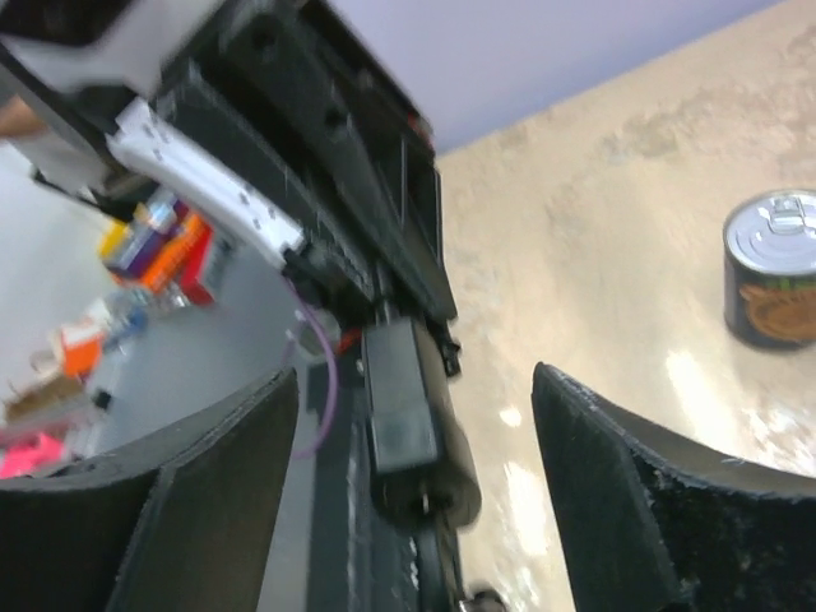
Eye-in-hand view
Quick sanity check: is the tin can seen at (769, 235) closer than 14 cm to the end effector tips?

no

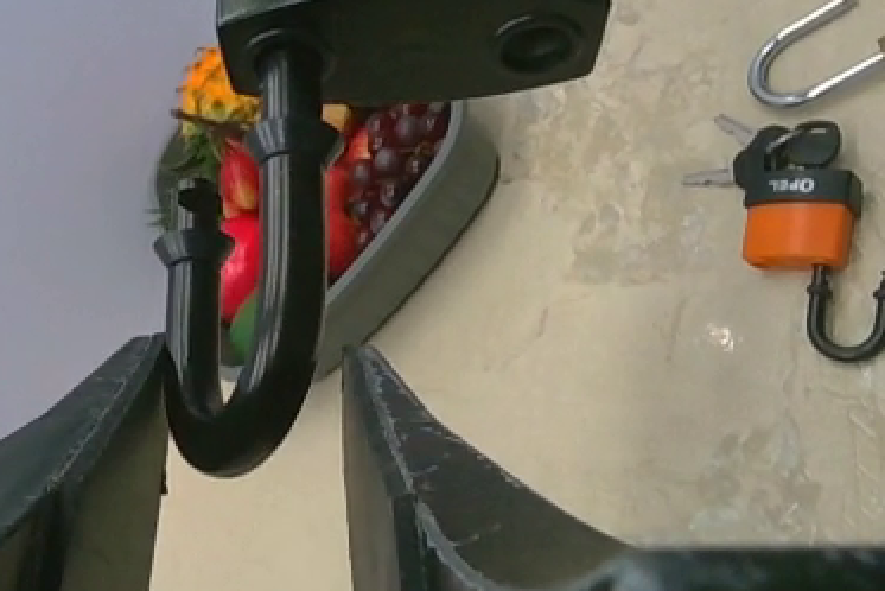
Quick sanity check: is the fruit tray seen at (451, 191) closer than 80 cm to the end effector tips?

yes

